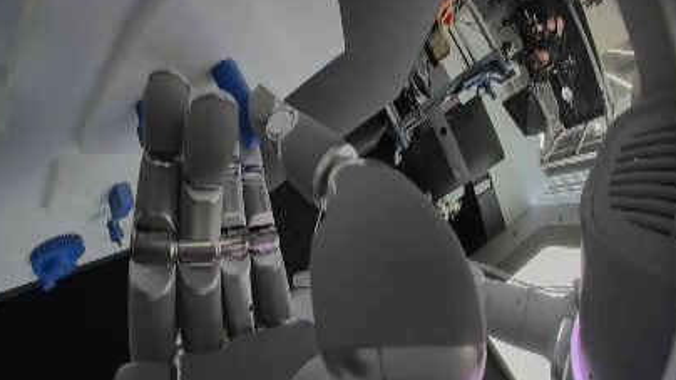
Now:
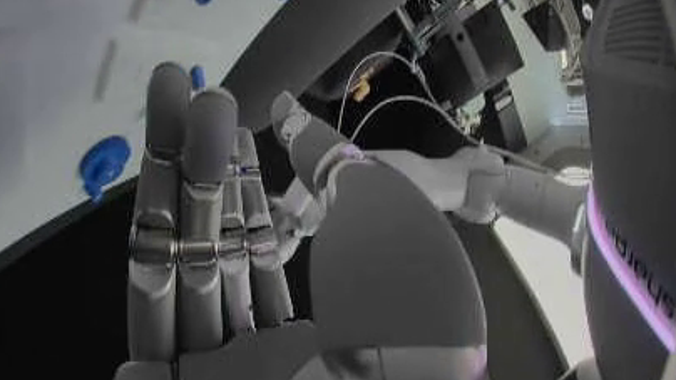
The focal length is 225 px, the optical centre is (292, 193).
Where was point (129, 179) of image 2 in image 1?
[85, 267]
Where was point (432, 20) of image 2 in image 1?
[417, 114]
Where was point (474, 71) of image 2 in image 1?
[456, 164]
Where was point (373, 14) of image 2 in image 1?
[361, 114]
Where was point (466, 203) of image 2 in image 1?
hidden
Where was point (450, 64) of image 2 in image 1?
[433, 158]
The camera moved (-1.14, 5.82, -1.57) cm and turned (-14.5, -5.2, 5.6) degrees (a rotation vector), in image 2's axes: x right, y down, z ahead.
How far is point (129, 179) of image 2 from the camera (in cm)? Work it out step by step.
Match in image 1: (85, 267)
Lens distortion: too large to triangulate
Depth ~ 29.4 cm
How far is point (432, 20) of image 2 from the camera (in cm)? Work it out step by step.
Match in image 1: (417, 114)
Lens distortion: too large to triangulate
Depth ~ 86.1 cm
